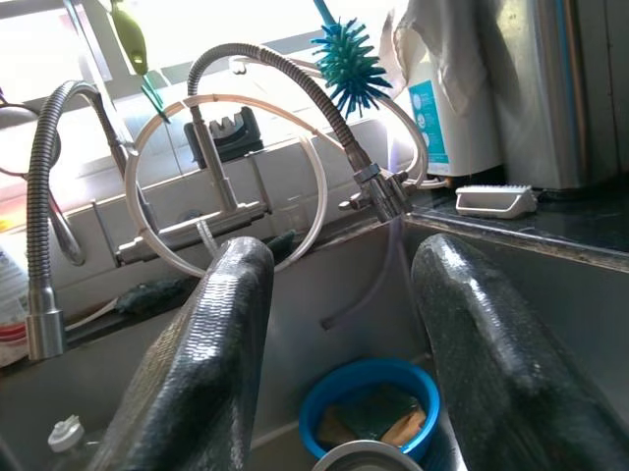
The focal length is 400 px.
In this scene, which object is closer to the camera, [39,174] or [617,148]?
[39,174]

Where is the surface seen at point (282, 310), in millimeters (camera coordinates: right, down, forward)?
(-42, 92, 482)

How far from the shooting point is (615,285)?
254 millimetres

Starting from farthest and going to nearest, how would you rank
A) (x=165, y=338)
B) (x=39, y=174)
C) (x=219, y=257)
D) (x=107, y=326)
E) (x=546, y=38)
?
(x=107, y=326), (x=546, y=38), (x=39, y=174), (x=219, y=257), (x=165, y=338)

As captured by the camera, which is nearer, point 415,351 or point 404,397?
point 404,397

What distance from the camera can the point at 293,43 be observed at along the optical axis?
1.761ft

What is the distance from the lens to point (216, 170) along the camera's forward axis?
45.6 cm

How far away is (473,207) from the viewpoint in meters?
0.406

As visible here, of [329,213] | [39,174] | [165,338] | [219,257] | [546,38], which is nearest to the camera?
[165,338]

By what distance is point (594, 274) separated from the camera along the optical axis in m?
0.266

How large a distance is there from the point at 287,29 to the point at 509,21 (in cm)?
33.2

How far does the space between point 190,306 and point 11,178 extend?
20.19 inches

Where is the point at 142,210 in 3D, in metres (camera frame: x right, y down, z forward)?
(-0.194, -0.029, 0.434)

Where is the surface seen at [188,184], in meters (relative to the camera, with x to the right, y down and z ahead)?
(-0.159, -0.063, 0.483)

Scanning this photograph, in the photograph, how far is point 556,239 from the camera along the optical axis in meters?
0.298

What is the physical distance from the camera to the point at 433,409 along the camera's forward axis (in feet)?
1.326

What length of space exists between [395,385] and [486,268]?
44.7 centimetres

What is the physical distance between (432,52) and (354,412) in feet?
1.380

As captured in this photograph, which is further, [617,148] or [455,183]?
[455,183]

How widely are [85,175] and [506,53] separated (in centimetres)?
48.4

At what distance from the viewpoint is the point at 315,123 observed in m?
0.492

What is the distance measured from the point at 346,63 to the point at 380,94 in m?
0.042

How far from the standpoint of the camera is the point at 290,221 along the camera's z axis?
19.55 inches
